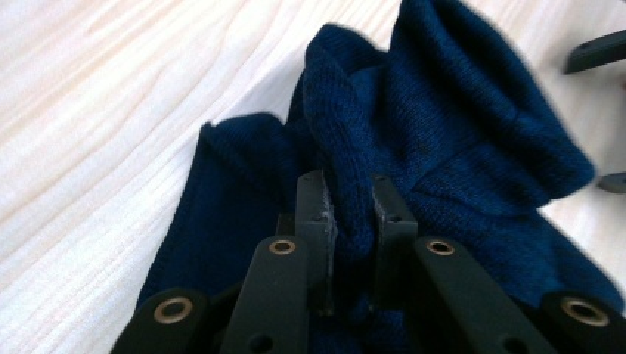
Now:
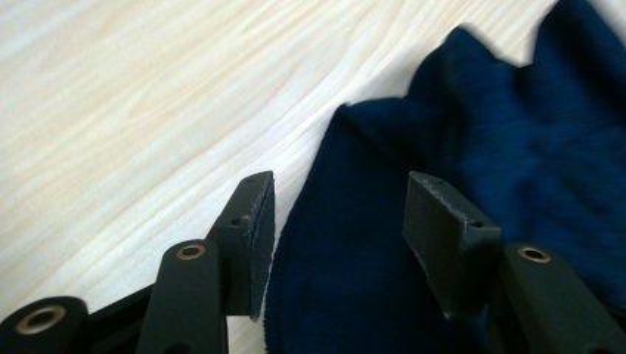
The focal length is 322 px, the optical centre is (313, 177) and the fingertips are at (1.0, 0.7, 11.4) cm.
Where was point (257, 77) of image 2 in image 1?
[109, 91]
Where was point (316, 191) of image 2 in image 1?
[183, 234]
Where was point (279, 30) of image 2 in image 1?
[136, 28]
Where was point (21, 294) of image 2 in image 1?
out of view
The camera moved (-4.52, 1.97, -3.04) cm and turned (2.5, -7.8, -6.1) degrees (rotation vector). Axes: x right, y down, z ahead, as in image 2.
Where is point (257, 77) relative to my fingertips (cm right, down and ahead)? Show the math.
Match in image 1: (109, 91)
Lens distortion: small
Without the rotation = (109, 91) rotated by (-2.5, 7.8, 6.1) degrees = (176, 94)
Parallax in x = 176 - 257 = -81 px
Pixels from centre = 176 - 313 = -137 px
Depth = (focal length × move right - pixels from centre × move ahead) / parallax = (322 × (-4.52) - (-137) × (-3.04)) / (-81) = (-1455.44 - 416.48) / (-81) = -1871.92 / (-81) = 23.1 cm
Right of the camera = (x - centre x) × depth / focal length = (257 - 313) × 23.1 / 322 = -4.0 cm
Down from the camera = (y - centre y) × depth / focal length = (77 - 177) × 23.1 / 322 = -7.2 cm
Offset = (right, down, depth) - fingertips = (-4.0, -7.2, 23.1) - (1.0, 0.7, 11.4) = (-5.0, -7.9, 11.7) cm
Between the fingers? no
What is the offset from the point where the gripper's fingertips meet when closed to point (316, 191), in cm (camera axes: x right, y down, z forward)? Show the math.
Match in image 1: (183, 234)
Lens distortion: small
Without the rotation = (183, 234) rotated by (-2.5, 7.8, 6.1) degrees = (225, 234)
Parallax in x = 225 - 316 = -91 px
Pixels from centre = 225 - 313 = -88 px
Depth = (focal length × move right - pixels from centre × move ahead) / parallax = (322 × (-4.52) - (-88) × (-3.04)) / (-91) = (-1455.44 - 267.52) / (-91) = -1722.96 / (-91) = 18.9 cm
Right of the camera = (x - centre x) × depth / focal length = (316 - 313) × 18.9 / 322 = 0.2 cm
Down from the camera = (y - centre y) × depth / focal length = (191 - 177) × 18.9 / 322 = 0.8 cm
Offset = (right, down, depth) - fingertips = (0.2, 0.8, 18.9) - (1.0, 0.7, 11.4) = (-0.8, 0.1, 7.5) cm
Between the fingers? no
